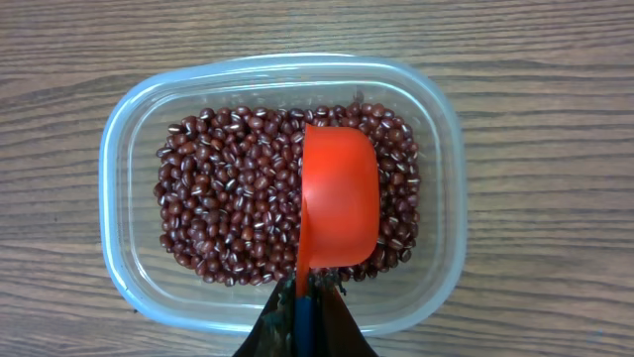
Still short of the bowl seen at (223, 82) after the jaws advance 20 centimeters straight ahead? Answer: No
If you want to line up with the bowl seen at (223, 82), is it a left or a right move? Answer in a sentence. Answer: The side of the gripper that the bowl seen at (223, 82) is on is the left.
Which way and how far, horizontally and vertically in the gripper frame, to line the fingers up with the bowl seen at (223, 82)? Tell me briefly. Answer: Shift 4.0 centimeters to the left and 5.0 centimeters up.
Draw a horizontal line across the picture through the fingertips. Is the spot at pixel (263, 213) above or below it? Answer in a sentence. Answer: The spot at pixel (263, 213) appears above the fingertips in the picture.
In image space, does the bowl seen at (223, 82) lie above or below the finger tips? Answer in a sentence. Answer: The bowl seen at (223, 82) appears above the finger tips in the picture.
